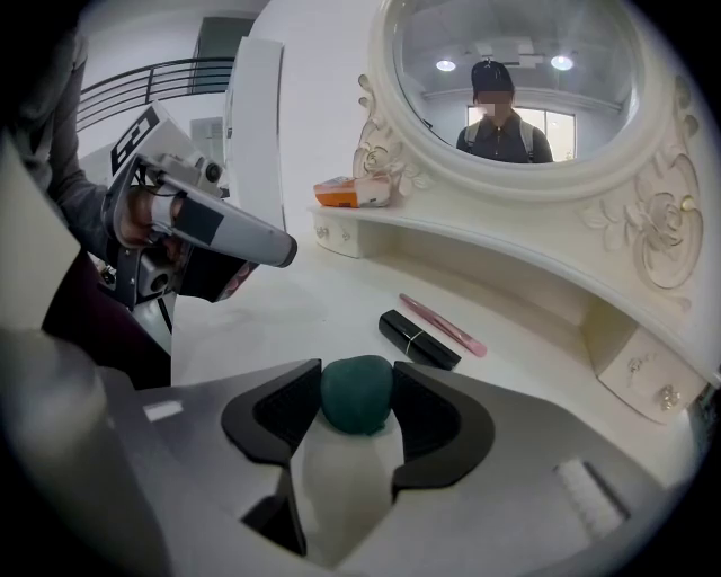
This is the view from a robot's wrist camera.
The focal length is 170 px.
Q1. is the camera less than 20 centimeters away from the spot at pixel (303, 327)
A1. yep

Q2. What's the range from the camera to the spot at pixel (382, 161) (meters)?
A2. I'd estimate 0.305 meters.

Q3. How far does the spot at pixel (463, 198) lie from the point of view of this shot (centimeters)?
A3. I'd estimate 23.4 centimeters.

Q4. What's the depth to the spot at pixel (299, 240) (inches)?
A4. It's 17.0 inches away.

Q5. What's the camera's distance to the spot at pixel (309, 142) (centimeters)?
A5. 52.1 centimeters.

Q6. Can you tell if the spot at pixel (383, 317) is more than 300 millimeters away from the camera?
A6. nope

